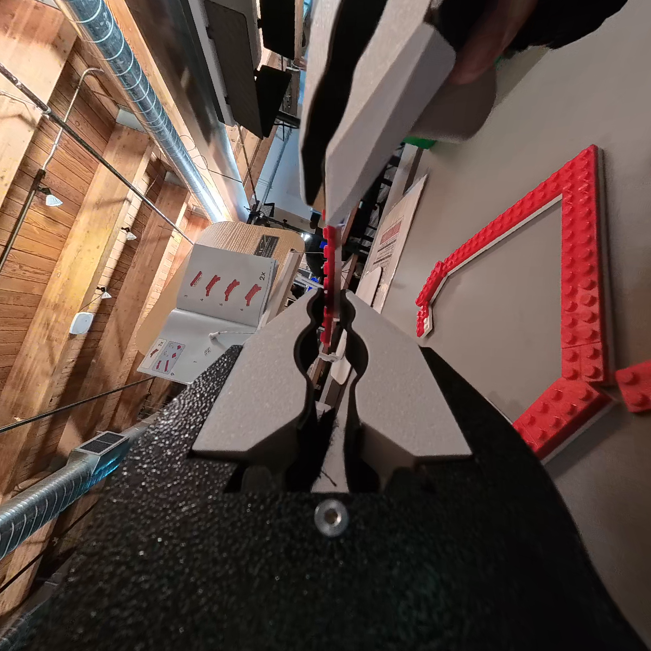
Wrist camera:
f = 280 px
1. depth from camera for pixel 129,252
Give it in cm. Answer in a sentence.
Its depth is about 414.9 cm.
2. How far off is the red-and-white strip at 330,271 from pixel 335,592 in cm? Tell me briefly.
~11.1 cm
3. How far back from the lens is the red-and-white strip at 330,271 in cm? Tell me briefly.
13.2 cm from the camera.
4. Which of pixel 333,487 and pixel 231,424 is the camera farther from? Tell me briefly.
Probably pixel 333,487.
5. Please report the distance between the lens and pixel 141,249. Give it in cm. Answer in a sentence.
It's about 426.2 cm away.
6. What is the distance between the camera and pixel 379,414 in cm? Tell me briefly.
About 7.3 cm from the camera.
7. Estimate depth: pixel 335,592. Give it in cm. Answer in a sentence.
Its depth is about 4.2 cm.
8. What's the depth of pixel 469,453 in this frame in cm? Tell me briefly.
Roughly 6.4 cm from the viewpoint.
